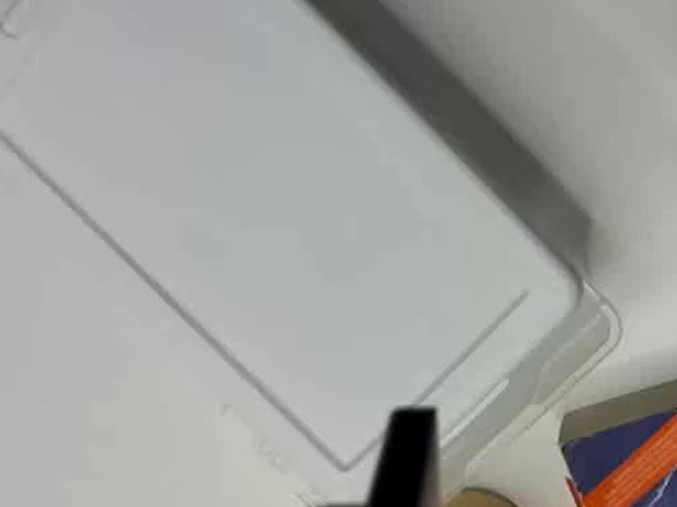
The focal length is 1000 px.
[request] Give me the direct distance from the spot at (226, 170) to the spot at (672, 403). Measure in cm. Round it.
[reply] About 31 centimeters, straight-line.
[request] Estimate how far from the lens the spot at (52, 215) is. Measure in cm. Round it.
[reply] Around 60 centimeters.
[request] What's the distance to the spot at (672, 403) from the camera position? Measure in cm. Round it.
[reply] Depth: 62 centimeters.
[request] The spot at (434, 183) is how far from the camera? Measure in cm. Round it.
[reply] I'd say 53 centimeters.
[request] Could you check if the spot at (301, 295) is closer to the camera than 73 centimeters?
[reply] Yes.
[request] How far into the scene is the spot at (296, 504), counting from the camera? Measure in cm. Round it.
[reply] 73 centimeters.
